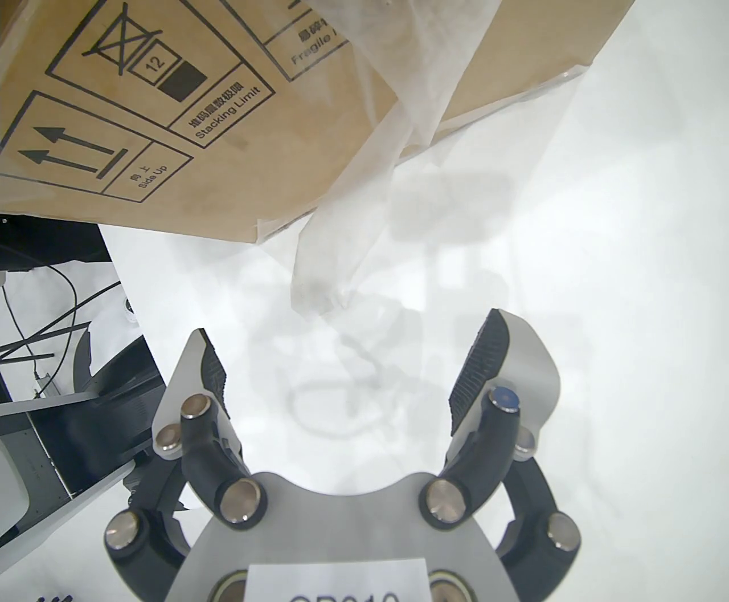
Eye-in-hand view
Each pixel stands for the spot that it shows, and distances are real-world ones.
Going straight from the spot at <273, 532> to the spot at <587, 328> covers 19.7 centimeters.
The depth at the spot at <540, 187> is 16.4 centimeters.
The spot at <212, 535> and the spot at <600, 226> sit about 22.7 centimeters from each other.
